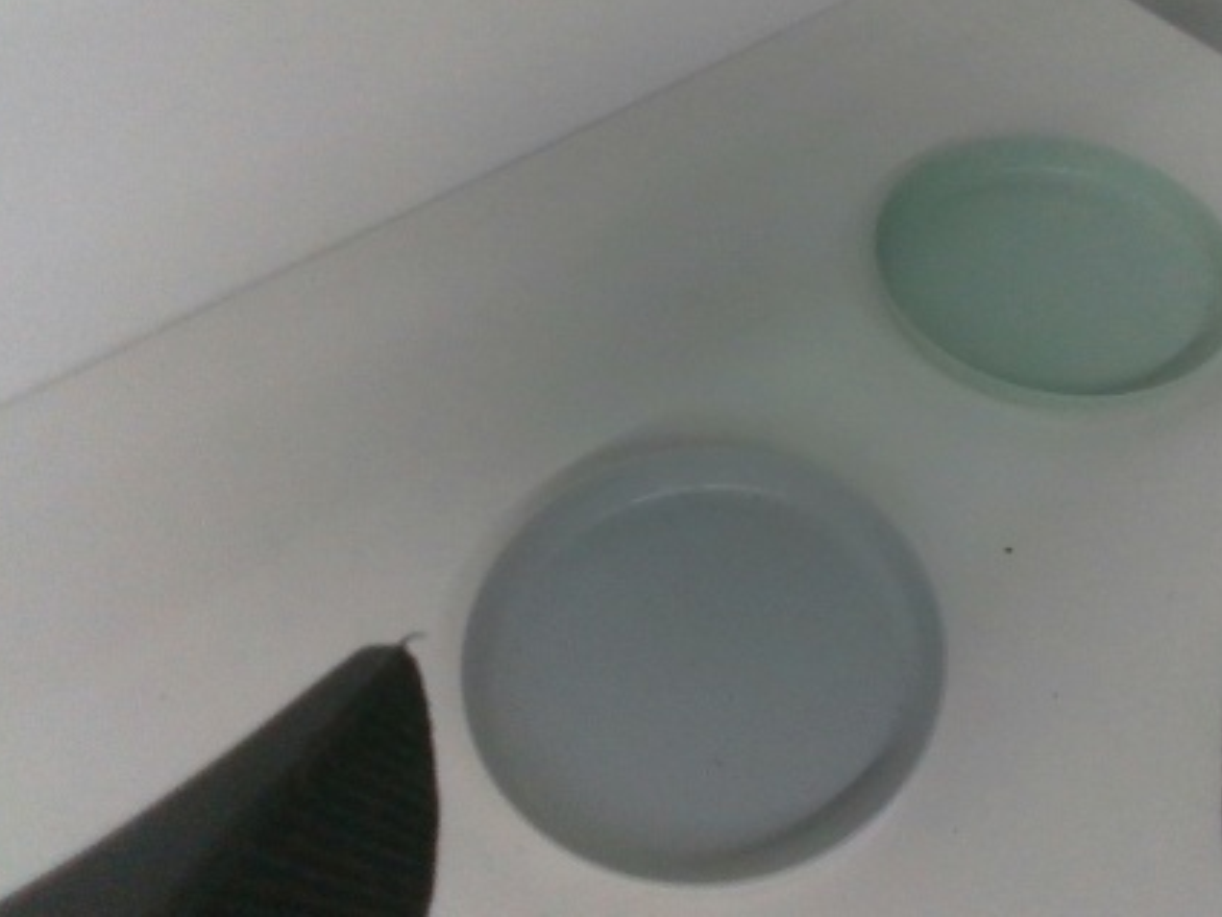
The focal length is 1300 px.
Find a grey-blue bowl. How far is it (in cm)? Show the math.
Pixel: (704, 658)
Edge pixels: (562, 845), (842, 485)
Size in the image = sqrt((842 - 562)**2 + (845 - 485)**2) = 456 px
Real size ~ 19.5 cm
Distance from the camera = focal length * real size / size in the image = 1300 * 19.5 / 456 = 55.6 cm
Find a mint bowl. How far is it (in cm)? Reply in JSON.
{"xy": [1062, 269], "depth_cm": 69.5}
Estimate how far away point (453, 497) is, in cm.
59.6
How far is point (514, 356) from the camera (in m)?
0.656
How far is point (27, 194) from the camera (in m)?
0.555
